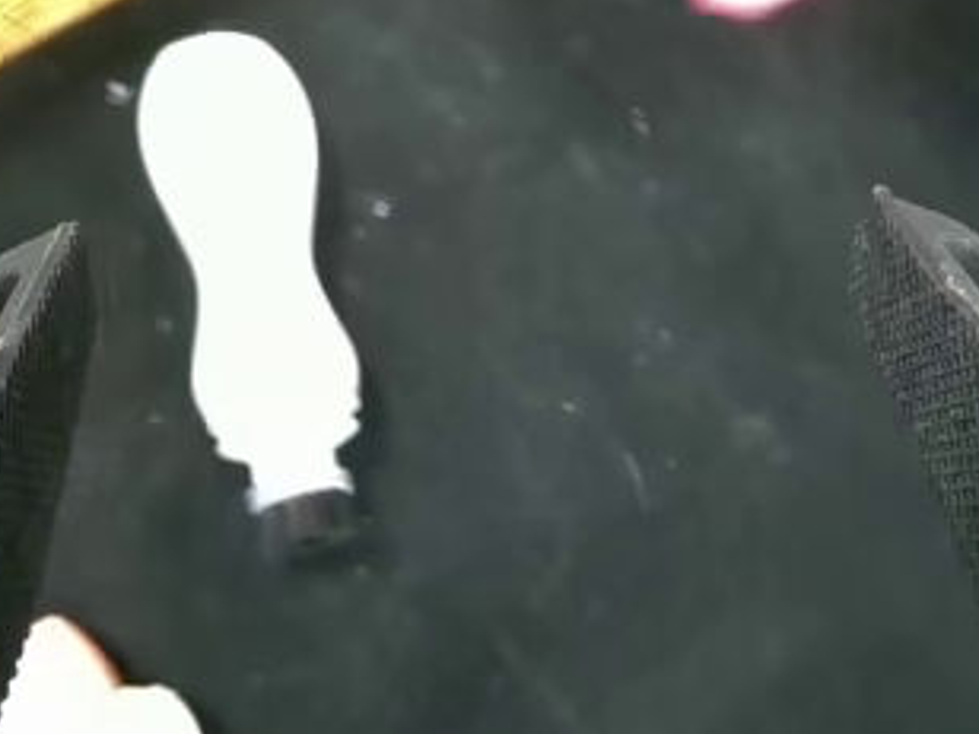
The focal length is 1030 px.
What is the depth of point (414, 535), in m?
0.29
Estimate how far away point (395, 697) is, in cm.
27.3
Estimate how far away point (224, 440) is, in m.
0.28
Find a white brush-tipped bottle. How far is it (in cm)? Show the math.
Location: (230, 128)
Opposite edges: (205, 33), (316, 545)
Apparent size = √((316 - 205)² + (545 - 33)²) = 524 px
Actual size ≈ 14.9 cm
Depth = focal length × actual size / apparent size = 1030 × 14.9 / 524 = 29.3 cm
